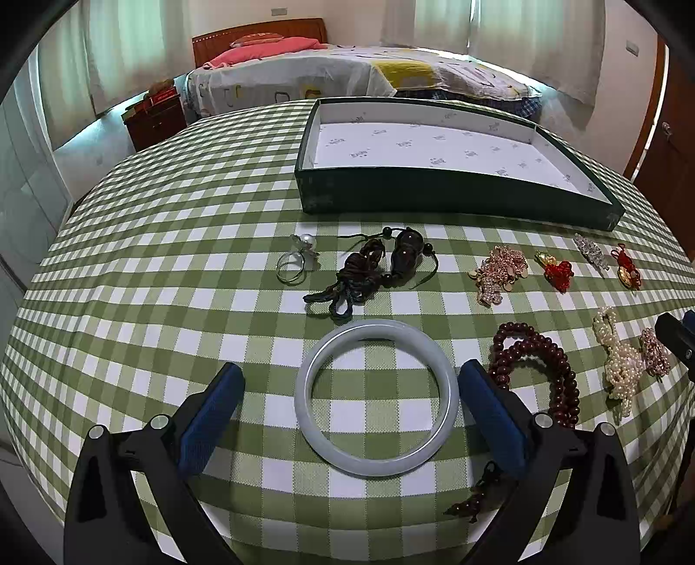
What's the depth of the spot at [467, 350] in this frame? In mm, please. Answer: Close to 119 mm.
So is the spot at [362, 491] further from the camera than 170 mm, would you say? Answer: No
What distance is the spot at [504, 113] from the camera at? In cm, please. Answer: The spot at [504, 113] sits about 44.7 cm away.
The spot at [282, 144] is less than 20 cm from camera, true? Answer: No
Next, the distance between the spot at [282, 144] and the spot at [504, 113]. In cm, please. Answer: Roughly 54.2 cm in a straight line.
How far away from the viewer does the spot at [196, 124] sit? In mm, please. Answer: Roughly 449 mm.
